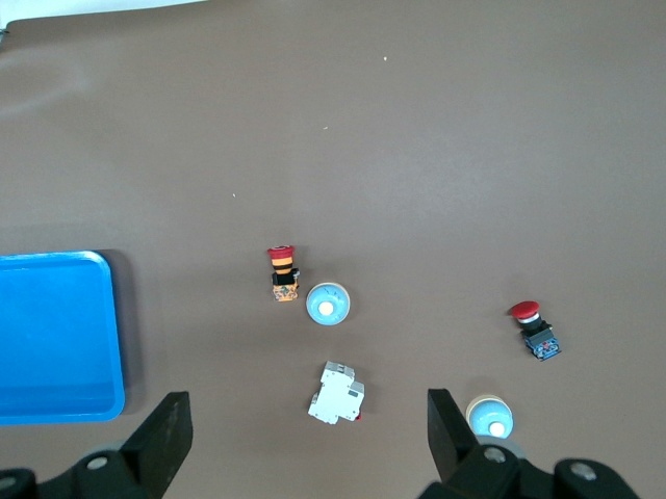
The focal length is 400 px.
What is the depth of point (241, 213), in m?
0.60
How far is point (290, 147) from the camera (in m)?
0.59
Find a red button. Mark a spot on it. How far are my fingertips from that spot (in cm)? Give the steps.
Where the fingertips would meet: at (308, 397), depth ≈ 16.4 cm
Red button: at (526, 309), depth ≈ 56.1 cm
Forward = object depth − fingertip depth = 56.1 − 16.4 = 39.7 cm
Right of the fingertips ≈ 27.8 cm
Down from the fingertips ≈ 2.2 cm
Straight-line distance = √(forward² + right² + down²) = √(39.7² + 27.8² + 2.2²) = 48.5 cm
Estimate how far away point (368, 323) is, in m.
0.60
